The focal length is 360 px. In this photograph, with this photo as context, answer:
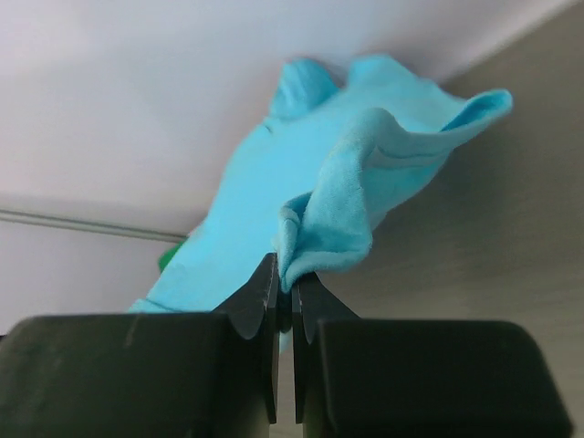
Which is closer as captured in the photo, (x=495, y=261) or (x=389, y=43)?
(x=495, y=261)

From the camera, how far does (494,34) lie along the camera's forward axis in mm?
420

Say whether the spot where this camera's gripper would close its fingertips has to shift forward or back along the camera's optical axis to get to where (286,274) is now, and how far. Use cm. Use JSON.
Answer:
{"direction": "back", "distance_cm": 3.4}

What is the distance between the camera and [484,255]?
15.39 inches

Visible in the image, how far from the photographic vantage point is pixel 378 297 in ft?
1.64

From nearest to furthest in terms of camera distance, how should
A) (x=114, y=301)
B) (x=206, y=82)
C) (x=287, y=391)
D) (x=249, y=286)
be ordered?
(x=249, y=286)
(x=206, y=82)
(x=287, y=391)
(x=114, y=301)

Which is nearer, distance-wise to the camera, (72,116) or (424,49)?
(424,49)

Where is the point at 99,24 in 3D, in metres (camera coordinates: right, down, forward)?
(-0.214, -0.215, 0.391)

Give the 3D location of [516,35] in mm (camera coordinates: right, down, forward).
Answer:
(254, -209, 403)

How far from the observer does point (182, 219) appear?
38.06 inches

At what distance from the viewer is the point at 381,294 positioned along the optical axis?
1.627 feet

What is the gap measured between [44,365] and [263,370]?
2.26 inches

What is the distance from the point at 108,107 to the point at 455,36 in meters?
0.48

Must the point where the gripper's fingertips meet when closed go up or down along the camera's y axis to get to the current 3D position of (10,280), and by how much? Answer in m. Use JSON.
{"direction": "down", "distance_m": 0.126}

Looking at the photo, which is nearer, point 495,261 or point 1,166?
point 495,261

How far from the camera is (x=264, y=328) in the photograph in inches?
3.17

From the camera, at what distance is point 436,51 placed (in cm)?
45.2

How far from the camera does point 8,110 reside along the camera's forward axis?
519 mm

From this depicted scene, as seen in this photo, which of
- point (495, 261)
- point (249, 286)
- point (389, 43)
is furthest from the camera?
point (389, 43)

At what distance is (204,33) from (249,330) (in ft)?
1.39

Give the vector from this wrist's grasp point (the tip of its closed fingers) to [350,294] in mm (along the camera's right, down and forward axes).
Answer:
(90, 97, 393)

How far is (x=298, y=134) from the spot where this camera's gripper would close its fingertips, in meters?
0.28

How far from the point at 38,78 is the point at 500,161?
1.896 feet

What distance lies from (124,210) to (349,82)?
67.4cm

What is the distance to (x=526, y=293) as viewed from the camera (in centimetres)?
35.1

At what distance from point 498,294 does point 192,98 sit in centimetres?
46.2

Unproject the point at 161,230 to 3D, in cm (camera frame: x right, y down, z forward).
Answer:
(-38.6, 3.5, 103.9)
